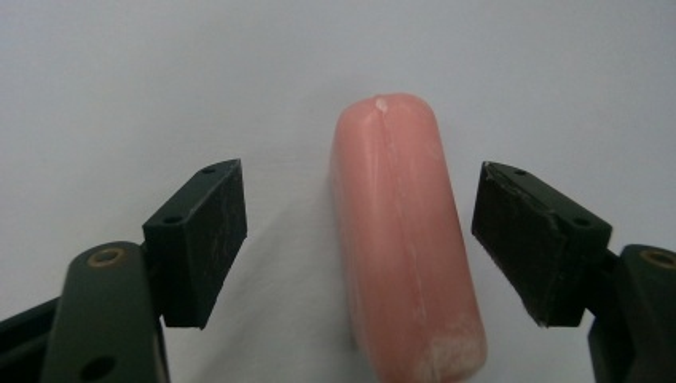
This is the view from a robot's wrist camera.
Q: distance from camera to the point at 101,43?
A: 15.3 cm
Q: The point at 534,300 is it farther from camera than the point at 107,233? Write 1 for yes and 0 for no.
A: 0
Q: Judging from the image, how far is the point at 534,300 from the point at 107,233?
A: 14.7 cm
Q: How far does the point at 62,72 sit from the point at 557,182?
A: 22.2 cm
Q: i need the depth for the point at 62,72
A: 14.9 cm
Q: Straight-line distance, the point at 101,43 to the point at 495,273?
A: 19.7 cm
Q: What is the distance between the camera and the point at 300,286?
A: 13.5 cm
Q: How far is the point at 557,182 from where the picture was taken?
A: 15.2 cm
